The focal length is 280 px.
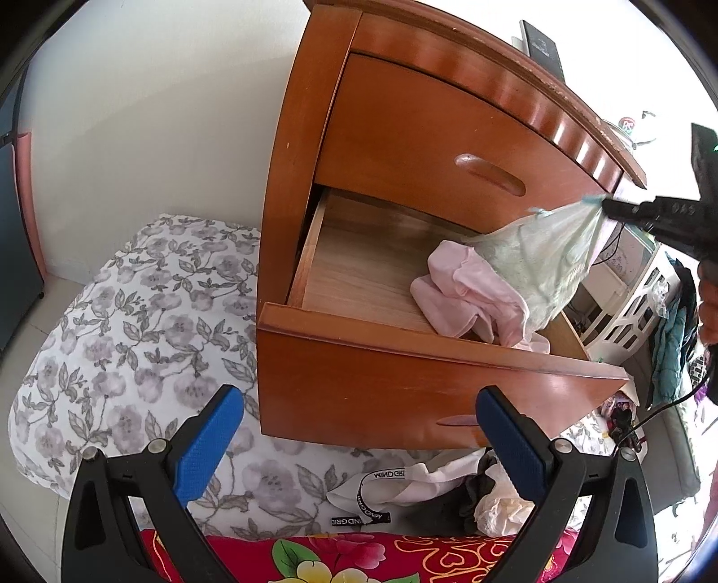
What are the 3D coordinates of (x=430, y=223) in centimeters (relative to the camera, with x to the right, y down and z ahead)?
(11.5, -13.3, 41.0)

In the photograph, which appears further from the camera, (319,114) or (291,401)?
(319,114)

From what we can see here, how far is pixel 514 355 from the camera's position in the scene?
0.514 feet

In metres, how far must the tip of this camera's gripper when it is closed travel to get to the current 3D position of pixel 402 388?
0.042

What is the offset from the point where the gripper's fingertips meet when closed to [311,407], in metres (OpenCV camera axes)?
(-0.031, 0.032, 0.045)

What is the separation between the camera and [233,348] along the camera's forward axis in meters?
0.404

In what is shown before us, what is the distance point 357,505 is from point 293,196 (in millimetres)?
351

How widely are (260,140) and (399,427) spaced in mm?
652

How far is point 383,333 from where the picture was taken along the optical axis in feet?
0.456

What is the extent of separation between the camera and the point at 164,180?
57.2cm

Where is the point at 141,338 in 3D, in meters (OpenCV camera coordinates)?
(-0.361, 0.051, 0.351)

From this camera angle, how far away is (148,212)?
0.629m

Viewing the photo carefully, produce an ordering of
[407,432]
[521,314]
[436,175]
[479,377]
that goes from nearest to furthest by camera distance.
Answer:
[479,377]
[407,432]
[521,314]
[436,175]

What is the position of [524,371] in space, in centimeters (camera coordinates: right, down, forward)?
(11.1, 4.2, 15.5)

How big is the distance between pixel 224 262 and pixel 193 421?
1.768 ft

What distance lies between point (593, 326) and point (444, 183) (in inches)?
30.96

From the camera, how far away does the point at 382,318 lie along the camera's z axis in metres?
0.297

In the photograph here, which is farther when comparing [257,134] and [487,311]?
[257,134]

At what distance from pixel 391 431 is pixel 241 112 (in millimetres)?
694

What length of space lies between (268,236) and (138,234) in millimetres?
533

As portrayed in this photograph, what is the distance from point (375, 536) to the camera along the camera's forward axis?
18.9 centimetres

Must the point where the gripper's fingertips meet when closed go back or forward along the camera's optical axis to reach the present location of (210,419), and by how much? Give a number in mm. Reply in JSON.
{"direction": "back", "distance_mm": 50}

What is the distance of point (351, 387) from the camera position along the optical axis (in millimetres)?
158

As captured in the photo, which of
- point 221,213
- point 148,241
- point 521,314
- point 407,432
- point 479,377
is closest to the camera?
point 479,377

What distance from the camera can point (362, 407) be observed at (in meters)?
0.175

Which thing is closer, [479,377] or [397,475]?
[479,377]

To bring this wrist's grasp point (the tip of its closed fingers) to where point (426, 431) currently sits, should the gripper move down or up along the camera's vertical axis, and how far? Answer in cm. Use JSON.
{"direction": "down", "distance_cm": 6.9}
